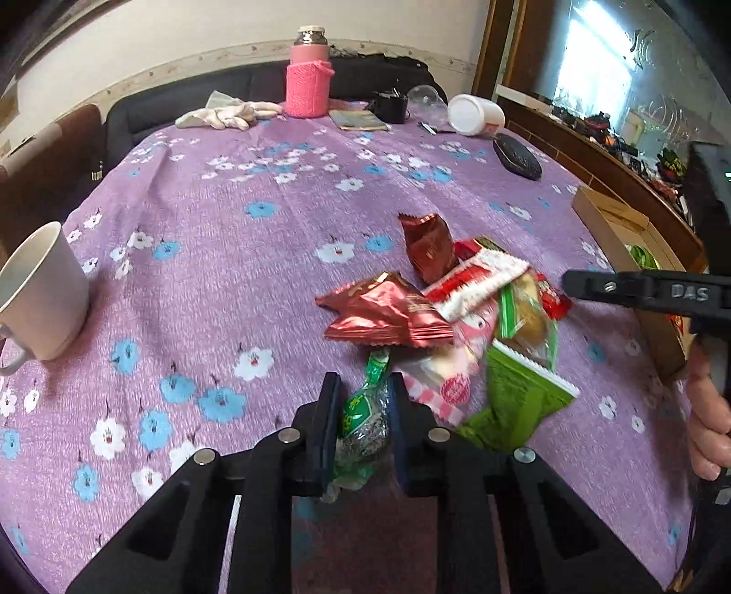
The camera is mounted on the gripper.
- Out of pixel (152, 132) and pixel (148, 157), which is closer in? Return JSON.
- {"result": "pixel (148, 157)"}
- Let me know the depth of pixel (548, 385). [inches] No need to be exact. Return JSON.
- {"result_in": 4}
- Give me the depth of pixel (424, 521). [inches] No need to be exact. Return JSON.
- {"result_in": 4}
